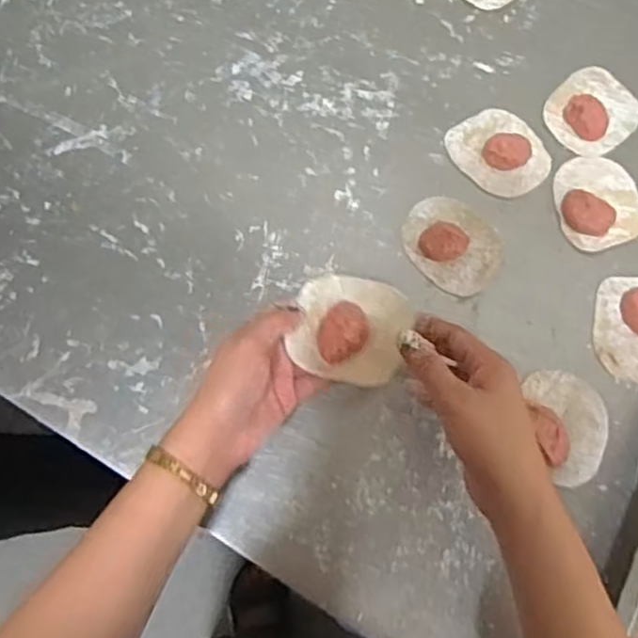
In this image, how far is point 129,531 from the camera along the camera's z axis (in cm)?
39.5

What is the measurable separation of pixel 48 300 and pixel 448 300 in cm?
32.4

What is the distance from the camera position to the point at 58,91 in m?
0.60

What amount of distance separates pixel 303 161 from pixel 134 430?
10.23 inches

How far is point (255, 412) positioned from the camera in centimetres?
45.3

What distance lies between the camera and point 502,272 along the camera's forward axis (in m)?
0.56

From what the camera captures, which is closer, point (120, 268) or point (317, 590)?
point (317, 590)

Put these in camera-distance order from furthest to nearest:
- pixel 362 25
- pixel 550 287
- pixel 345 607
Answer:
pixel 362 25, pixel 550 287, pixel 345 607

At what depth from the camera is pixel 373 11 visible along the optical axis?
2.037ft

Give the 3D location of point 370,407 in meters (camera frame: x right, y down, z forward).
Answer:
(0.039, 0.066, 0.533)

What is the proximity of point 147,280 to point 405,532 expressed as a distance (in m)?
0.28

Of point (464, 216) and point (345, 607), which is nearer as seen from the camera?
point (345, 607)

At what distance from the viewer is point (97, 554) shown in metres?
0.39

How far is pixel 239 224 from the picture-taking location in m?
0.57

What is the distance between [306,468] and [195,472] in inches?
4.58

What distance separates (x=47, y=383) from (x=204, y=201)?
0.628 ft

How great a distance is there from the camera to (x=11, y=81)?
60.9 cm

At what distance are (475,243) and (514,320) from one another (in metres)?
0.07

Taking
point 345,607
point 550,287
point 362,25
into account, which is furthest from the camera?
point 362,25

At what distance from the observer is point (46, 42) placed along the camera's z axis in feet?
2.02

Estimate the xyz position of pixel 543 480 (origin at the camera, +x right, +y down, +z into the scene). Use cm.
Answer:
(12.4, 8.7, 39.2)

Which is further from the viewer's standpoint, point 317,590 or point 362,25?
point 362,25

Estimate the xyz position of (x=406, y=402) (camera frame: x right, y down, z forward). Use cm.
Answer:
(6.7, 6.2, 53.5)
